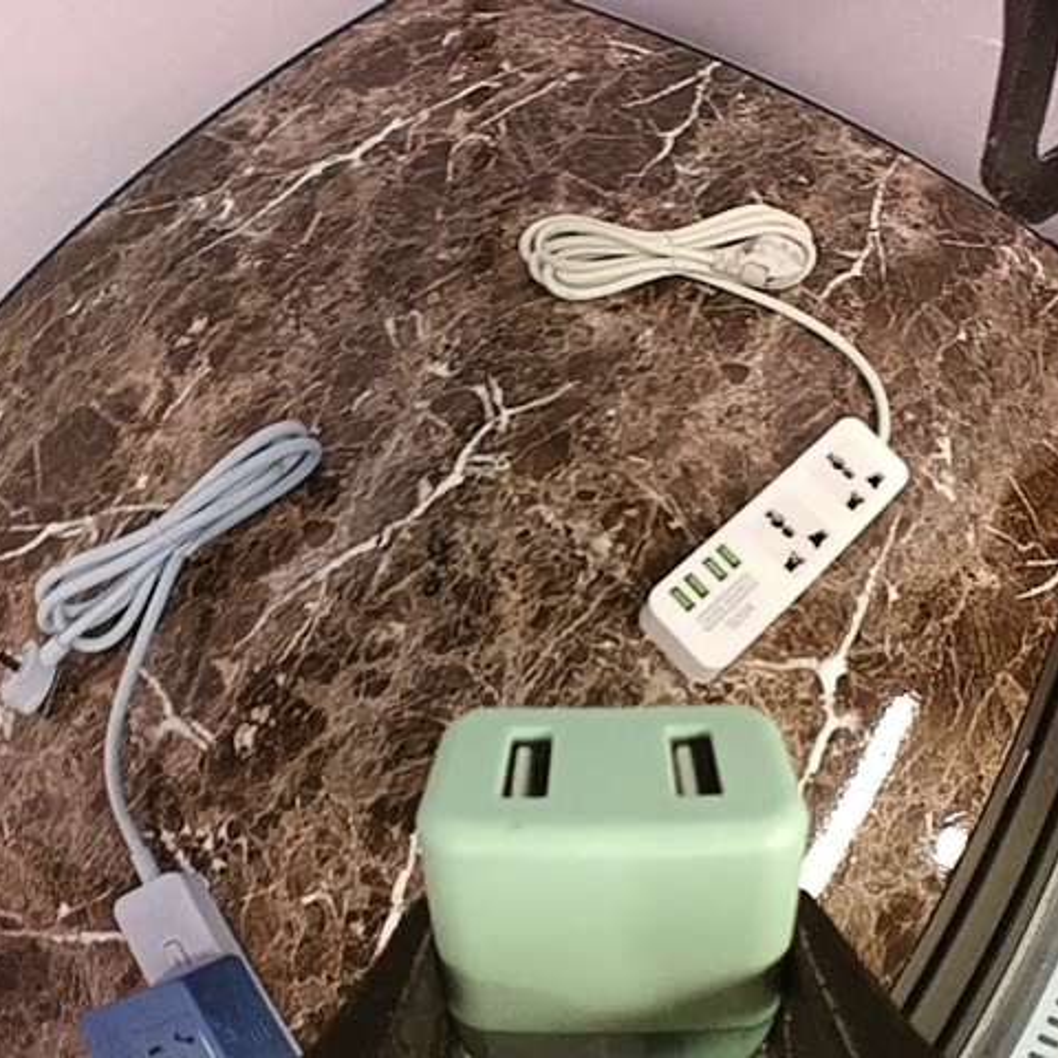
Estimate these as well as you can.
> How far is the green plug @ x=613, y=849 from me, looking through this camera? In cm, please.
Estimated at 6.8 centimetres.
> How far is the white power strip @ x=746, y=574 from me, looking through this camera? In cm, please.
Estimated at 34.9 centimetres.
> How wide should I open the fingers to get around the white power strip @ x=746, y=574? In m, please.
That'd be about 0.049 metres.
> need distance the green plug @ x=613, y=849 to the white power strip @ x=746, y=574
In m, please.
It's about 0.289 metres.
